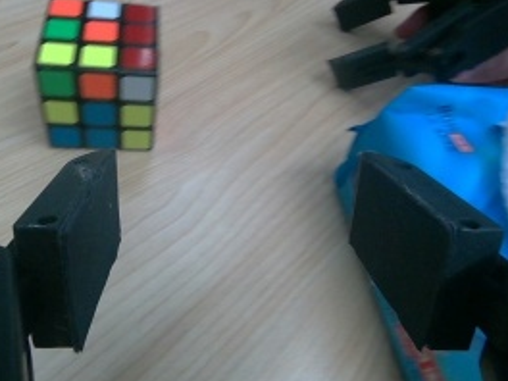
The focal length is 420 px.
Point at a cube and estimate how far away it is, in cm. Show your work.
Location: (97, 72)
Edges: (34, 70), (156, 77)
Span in pixels = √((156 - 34)² + (77 - 70)²) = 122 px
True span ≈ 5.4 cm
Depth = focal length × true span / span in pixels = 420 × 5.4 / 122 = 18.6 cm
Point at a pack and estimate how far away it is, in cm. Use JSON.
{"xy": [426, 133], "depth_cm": 18.0}
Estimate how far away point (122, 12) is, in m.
0.213
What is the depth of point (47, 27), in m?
0.197
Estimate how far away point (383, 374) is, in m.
0.179
